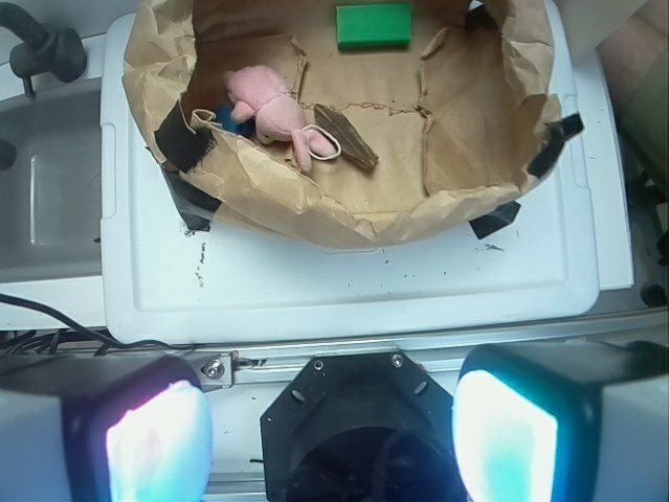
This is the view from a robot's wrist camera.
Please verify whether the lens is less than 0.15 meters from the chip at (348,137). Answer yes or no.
no

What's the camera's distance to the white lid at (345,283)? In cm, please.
28.1 centimeters

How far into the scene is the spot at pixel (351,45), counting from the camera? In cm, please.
28.5 centimeters

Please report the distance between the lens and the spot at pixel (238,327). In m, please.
0.282 meters

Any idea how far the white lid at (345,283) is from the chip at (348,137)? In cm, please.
11.7 centimeters

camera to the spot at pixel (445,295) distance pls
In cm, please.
27.8 centimeters

